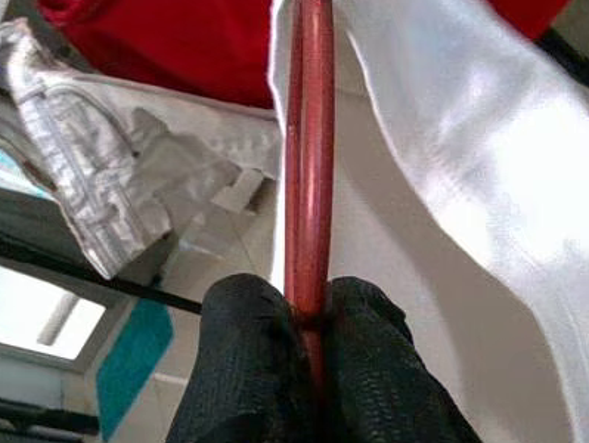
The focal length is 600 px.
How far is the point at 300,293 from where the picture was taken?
8.8cm

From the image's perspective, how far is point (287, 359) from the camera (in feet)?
0.23

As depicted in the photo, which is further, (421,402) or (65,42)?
(65,42)

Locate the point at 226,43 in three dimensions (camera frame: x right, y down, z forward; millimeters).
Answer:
(-77, -199, 669)

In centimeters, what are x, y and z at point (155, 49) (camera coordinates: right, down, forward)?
(-16.6, -20.5, 70.5)

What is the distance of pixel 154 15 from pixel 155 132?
12.8cm

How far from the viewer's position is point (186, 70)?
72.6 centimetres

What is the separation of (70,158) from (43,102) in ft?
0.22

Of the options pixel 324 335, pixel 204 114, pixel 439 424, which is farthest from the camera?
pixel 204 114

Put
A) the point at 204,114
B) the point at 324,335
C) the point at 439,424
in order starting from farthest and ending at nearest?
1. the point at 204,114
2. the point at 324,335
3. the point at 439,424

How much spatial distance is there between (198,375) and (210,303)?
15 mm

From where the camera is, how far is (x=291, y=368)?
0.07 metres

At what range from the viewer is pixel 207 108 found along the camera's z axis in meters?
0.67

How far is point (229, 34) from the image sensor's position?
2.135ft

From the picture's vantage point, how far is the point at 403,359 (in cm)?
7.1

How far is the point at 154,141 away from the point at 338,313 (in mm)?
621

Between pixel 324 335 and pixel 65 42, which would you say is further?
pixel 65 42

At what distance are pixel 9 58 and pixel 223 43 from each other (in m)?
0.24

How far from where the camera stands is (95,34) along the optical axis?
0.71 m

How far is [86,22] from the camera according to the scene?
0.68 meters

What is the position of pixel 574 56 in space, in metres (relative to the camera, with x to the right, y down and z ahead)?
(0.410, -0.241, 0.909)
